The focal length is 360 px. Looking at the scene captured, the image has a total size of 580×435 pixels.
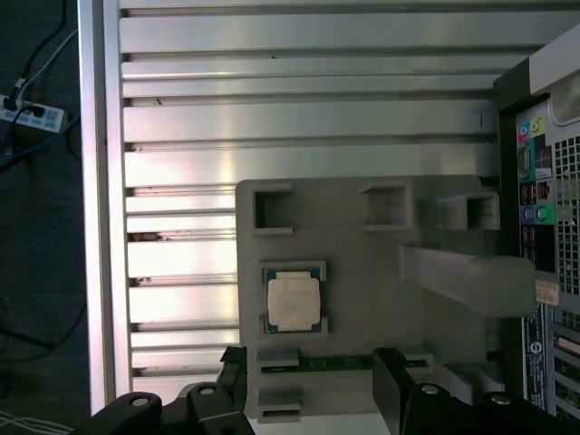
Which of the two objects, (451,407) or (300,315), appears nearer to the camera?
(451,407)

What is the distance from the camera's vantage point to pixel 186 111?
0.32 m

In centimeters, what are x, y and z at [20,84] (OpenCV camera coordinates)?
(-83.4, -42.5, 109.6)

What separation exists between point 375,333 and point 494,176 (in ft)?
0.58

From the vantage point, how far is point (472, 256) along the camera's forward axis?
201mm

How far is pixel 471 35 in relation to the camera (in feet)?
1.05

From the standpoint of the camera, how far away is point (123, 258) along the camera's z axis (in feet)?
1.02

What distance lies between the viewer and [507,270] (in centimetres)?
17.5

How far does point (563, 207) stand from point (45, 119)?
1.30 m

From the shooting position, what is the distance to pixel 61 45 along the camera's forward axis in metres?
1.11

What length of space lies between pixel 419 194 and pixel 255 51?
7.60 inches

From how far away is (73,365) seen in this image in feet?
3.68

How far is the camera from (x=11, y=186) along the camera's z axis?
110.6 centimetres

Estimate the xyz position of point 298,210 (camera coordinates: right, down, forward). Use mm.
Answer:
(8, -10, 311)

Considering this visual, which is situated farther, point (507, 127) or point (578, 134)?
point (507, 127)

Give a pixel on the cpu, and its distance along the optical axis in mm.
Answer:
[293,302], 296 mm

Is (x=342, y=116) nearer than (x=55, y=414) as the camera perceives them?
Yes

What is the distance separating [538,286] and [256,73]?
0.30m
